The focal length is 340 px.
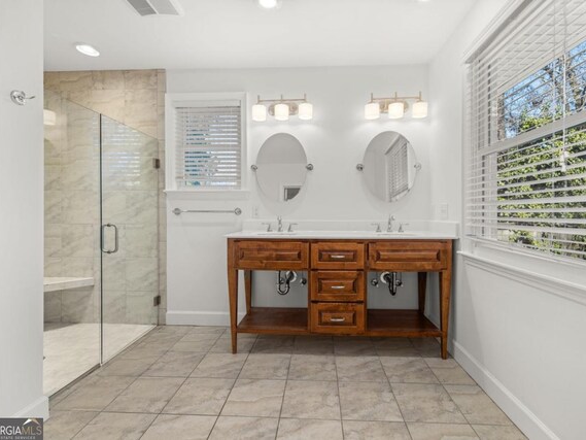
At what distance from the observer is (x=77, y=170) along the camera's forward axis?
91.1 inches

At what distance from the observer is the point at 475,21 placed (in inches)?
80.5

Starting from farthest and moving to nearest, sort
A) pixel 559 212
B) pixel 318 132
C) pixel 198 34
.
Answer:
pixel 318 132 > pixel 198 34 > pixel 559 212

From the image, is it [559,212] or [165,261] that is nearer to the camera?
[559,212]

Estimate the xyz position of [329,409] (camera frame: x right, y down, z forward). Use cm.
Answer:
(19, 97, 176)

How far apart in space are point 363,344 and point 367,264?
73 centimetres

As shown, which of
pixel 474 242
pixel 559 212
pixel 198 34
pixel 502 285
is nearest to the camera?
pixel 559 212

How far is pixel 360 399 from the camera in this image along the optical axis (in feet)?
6.07

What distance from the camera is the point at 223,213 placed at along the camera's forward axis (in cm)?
307

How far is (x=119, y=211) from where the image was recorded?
2670 millimetres

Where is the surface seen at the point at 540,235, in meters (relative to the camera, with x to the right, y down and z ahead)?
(1.10, 0.07, 1.47)

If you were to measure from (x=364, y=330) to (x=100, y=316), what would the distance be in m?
1.84

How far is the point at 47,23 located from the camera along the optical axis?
2409 millimetres

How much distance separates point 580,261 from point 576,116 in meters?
0.53

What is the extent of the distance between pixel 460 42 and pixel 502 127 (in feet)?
2.66

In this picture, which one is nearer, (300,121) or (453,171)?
(453,171)

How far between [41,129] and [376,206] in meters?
2.33

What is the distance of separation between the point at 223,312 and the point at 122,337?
806 mm

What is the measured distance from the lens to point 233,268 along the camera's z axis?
96.6 inches

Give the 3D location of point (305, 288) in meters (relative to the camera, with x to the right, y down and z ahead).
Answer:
(0.11, 0.60, 3.00)

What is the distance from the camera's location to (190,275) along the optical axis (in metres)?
3.11

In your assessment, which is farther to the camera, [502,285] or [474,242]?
[474,242]

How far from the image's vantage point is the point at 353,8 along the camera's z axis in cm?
216
